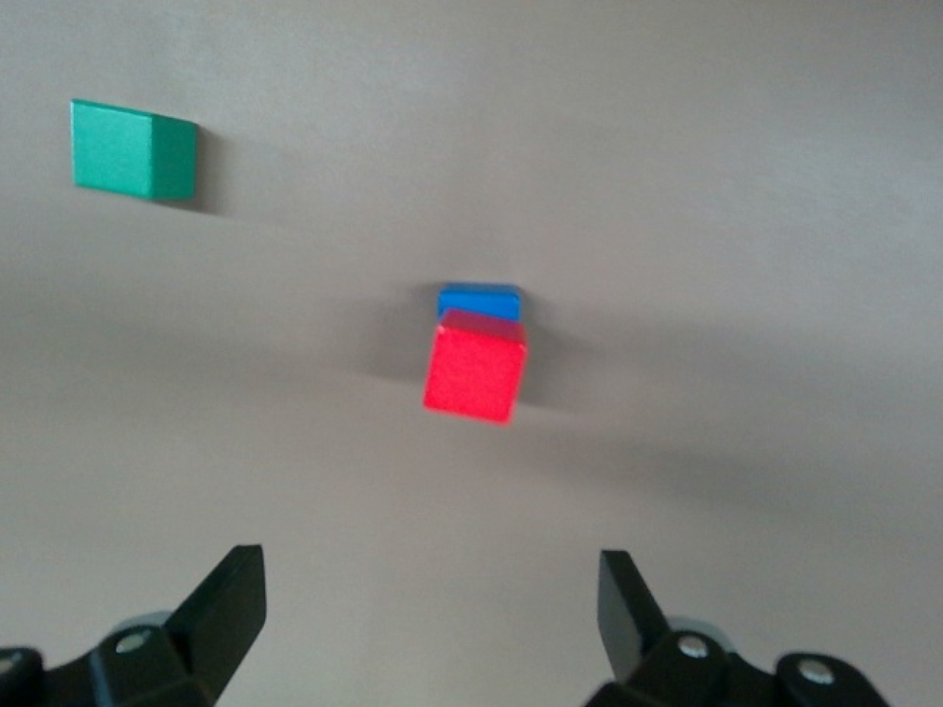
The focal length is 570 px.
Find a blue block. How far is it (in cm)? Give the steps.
Location: (495, 301)
Edges: (438, 299), (519, 302)
Size in pixels = √((519 − 438)² + (302 − 299)²) = 81 px
Real size ≈ 5.0 cm
Depth = focal length × real size / size in pixels = 570 × 5.0 / 81 = 35.2 cm
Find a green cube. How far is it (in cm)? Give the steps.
Location: (133, 153)
Edges: (123, 194), (139, 111)
Size in pixels = √((139 − 123)² + (194 − 111)²) = 85 px
Real size ≈ 4.8 cm
Depth = focal length × real size / size in pixels = 570 × 4.8 / 85 = 32.2 cm
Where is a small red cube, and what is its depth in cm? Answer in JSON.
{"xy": [479, 349], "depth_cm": 29.9}
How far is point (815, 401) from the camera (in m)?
0.405
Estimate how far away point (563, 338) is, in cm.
40.0
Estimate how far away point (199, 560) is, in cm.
46.5
